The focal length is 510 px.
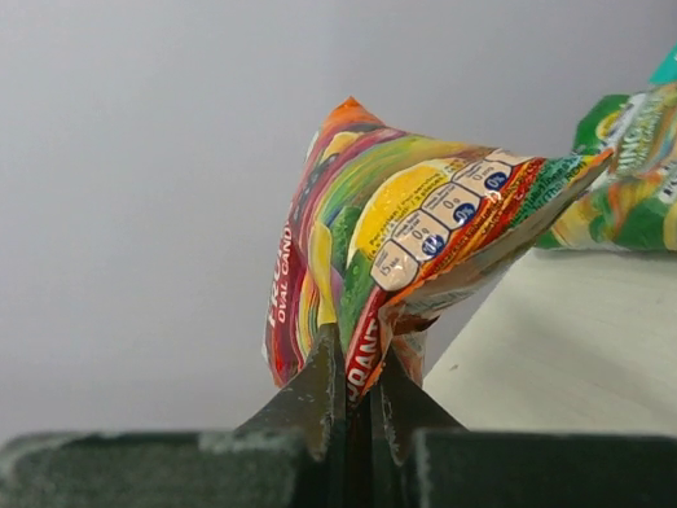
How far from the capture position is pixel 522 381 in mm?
259

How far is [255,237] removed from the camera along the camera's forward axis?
51.1 cm

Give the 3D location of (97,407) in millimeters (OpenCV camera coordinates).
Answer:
(-265, 169, 560)

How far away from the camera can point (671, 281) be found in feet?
0.74

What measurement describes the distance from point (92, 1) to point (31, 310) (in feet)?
0.99

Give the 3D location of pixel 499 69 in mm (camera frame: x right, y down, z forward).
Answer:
(148, -170, 468)

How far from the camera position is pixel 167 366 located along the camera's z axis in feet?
1.80

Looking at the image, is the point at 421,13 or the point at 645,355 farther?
the point at 421,13

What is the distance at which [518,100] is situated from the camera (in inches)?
18.73

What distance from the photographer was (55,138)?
48.3 cm

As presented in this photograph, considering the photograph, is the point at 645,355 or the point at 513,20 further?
the point at 513,20

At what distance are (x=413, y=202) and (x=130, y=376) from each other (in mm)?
529

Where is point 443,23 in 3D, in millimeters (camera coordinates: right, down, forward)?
(94, -204, 456)

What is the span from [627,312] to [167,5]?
17.04 inches

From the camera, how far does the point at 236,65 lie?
466 millimetres

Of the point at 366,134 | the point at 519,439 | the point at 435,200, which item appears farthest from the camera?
the point at 366,134

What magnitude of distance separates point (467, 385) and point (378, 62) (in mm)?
305

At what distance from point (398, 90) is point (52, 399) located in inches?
19.17

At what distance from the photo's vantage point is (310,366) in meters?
0.11

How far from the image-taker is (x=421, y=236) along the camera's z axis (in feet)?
0.31

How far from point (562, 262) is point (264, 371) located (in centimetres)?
35.3

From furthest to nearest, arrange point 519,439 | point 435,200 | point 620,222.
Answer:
point 620,222, point 435,200, point 519,439

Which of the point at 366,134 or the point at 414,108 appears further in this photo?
the point at 414,108
